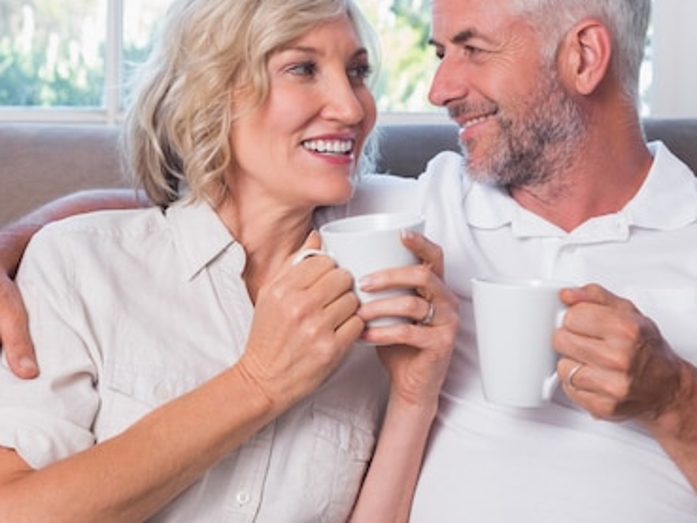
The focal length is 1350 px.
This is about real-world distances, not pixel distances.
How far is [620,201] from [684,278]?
16cm

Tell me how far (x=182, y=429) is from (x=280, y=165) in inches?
14.6

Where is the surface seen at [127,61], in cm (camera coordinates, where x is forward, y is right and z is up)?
(252, -41, 38)

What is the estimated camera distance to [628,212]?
5.64 ft

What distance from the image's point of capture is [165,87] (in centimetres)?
165

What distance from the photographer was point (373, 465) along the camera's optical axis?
5.30 ft

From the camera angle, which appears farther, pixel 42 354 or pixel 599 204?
pixel 599 204

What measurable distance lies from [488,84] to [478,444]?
0.47 meters

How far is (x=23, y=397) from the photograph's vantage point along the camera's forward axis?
1.42 metres

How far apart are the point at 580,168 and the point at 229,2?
1.66ft

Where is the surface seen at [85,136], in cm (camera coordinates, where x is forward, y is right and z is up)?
(200, -39, 19)

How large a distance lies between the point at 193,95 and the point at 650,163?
2.08ft

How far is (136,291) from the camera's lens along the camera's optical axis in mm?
1549

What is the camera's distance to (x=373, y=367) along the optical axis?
1.67 m

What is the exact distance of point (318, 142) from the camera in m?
1.60

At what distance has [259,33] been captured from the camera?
62.0 inches

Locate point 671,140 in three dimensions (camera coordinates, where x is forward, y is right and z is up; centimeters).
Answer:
(194, 46, 17)

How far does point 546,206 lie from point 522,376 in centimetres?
52

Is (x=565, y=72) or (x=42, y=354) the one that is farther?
(x=565, y=72)

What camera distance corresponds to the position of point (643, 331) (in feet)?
4.57

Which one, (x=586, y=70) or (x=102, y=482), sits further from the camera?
(x=586, y=70)
